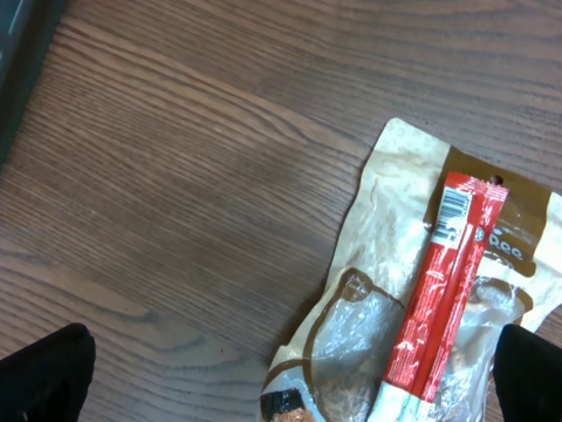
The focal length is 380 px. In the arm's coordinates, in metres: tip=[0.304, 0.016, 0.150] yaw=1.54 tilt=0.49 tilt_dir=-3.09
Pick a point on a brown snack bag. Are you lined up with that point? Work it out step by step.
Brown snack bag: pixel (539, 270)
Going straight down, the gripper lands at: (298, 271)
Error right in the image: about 0.143 m
Error up in the image: about 0.004 m
Image right, in the arm's axes = (cos(yaw), sin(yaw)) = (cos(1.54), sin(1.54)) = (0.031, 1.000)
Image up, in the arm's axes = (-sin(yaw), cos(yaw)) = (-1.000, 0.031)
Move = error right * image right + error up * image up = 0.143 * (0.031, 1.000) + 0.004 * (-1.000, 0.031) = (0.000, 0.143) m
Goal = tip + move = (0.304, 0.016) + (0.000, 0.143) = (0.304, 0.159) m
Length of the move = sqrt(0.000^2 + 0.143^2) = 0.143 m
Lined up (within 0.02 m)? 0.143 >= 0.02, so no
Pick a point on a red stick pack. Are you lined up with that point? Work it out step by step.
Red stick pack: pixel (473, 198)
Going straight down, the gripper lands at: (298, 271)
Error right in the image: about 0.100 m
Error up in the image: about 0.046 m
Image right, in the arm's axes = (cos(yaw), sin(yaw)) = (cos(1.54), sin(1.54)) = (0.031, 1.000)
Image up, in the arm's axes = (-sin(yaw), cos(yaw)) = (-1.000, 0.031)
Move = error right * image right + error up * image up = 0.100 * (0.031, 1.000) + 0.046 * (-1.000, 0.031) = (-0.043, 0.101) m
Goal = tip + move = (0.304, 0.016) + (-0.043, 0.101) = (0.261, 0.117) m
Length of the move = sqrt((-0.043)^2 + 0.101^2) = 0.110 m
Lined up (within 0.02 m)? 0.110 >= 0.02, so no
